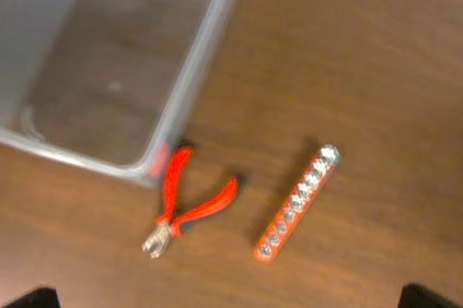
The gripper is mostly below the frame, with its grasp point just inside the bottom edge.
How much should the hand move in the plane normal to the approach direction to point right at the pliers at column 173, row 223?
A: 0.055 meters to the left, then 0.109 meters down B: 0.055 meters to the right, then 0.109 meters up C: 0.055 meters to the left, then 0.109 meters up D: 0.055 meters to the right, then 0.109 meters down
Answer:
A
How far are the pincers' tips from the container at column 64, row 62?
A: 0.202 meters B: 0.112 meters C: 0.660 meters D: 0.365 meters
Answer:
D
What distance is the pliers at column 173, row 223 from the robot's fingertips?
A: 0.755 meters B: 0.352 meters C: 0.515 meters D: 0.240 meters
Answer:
D
